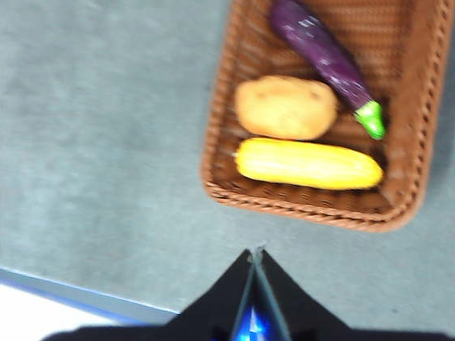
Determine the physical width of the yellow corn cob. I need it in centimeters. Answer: 4 centimeters
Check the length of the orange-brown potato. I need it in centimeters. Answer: 10 centimeters
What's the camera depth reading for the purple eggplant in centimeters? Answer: 34 centimeters
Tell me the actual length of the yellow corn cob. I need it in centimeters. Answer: 13 centimeters
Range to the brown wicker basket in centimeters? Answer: 29 centimeters
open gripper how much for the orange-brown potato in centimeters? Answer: 6 centimeters
